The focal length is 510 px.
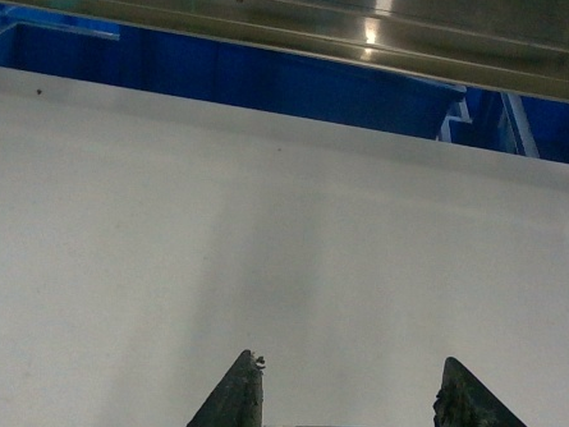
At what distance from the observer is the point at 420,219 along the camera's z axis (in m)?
0.37

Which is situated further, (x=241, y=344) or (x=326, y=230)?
(x=326, y=230)

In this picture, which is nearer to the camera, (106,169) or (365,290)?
(365,290)

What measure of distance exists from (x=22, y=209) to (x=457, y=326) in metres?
0.29

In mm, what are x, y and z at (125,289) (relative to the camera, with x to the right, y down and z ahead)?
(-94, 45, 304)

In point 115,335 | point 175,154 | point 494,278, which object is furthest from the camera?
point 175,154

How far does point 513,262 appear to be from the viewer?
0.35 metres

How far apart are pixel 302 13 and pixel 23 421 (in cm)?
28.3

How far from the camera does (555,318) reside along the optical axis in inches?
12.54

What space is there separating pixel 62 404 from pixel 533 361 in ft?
0.87

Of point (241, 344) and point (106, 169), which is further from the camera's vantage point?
point (106, 169)

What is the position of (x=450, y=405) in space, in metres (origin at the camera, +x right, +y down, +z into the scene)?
(0.027, 0.031, 0.080)

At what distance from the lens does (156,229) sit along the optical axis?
0.34m

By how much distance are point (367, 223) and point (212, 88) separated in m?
0.44

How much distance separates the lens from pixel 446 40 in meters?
0.33

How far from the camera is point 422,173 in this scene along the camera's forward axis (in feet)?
1.32

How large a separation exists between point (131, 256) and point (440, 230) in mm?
211

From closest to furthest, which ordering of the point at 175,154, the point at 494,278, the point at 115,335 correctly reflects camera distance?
the point at 115,335 < the point at 494,278 < the point at 175,154

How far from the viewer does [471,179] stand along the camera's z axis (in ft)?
1.32

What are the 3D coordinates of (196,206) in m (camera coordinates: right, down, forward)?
(-0.060, -0.005, 0.356)

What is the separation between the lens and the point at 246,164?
39.0 centimetres

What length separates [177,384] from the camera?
265 millimetres

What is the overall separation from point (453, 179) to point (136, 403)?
281 mm
